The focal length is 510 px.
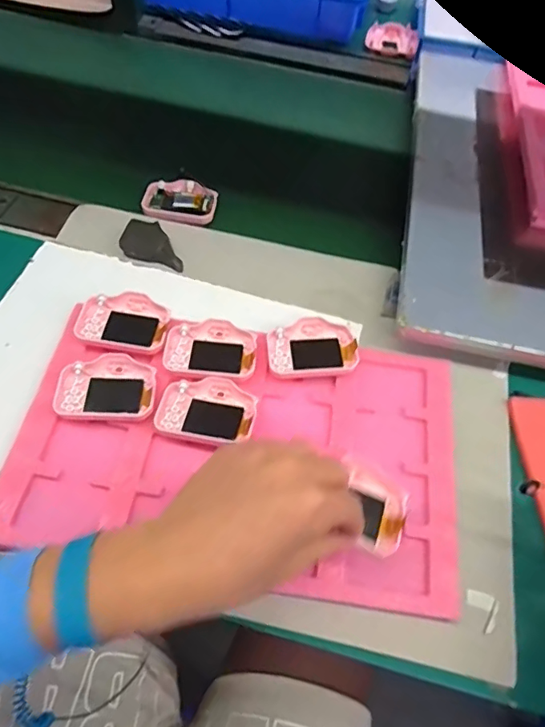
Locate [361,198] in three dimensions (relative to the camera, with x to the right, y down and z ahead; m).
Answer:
(0.120, -0.222, 0.690)

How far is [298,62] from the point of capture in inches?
32.57

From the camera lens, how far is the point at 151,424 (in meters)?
0.439

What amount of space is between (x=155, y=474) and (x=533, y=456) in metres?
0.334

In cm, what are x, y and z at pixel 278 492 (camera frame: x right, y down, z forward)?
(0.3, 7.2, 28.8)

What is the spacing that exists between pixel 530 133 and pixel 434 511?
47.5cm

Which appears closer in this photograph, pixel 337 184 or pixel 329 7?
pixel 337 184

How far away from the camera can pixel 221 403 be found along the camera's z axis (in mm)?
459

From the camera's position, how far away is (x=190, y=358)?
0.476 metres

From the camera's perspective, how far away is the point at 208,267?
21.87 inches

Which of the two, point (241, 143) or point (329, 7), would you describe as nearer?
point (241, 143)

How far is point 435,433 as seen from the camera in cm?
45.8

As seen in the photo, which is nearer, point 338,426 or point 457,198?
point 338,426

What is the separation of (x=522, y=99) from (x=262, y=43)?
0.411 metres

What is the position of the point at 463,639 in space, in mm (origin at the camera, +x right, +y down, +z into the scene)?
(143, 207, 384)

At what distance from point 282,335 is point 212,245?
0.469ft

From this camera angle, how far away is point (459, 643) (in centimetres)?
38.3

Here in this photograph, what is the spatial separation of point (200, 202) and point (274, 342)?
0.224m

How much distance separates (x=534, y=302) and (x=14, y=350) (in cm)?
51.5

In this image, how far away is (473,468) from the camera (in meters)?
0.448

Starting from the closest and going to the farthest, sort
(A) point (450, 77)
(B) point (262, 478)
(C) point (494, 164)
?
(B) point (262, 478)
(C) point (494, 164)
(A) point (450, 77)

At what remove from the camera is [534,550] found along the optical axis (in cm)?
42.8

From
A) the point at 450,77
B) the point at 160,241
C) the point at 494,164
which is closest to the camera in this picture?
the point at 160,241
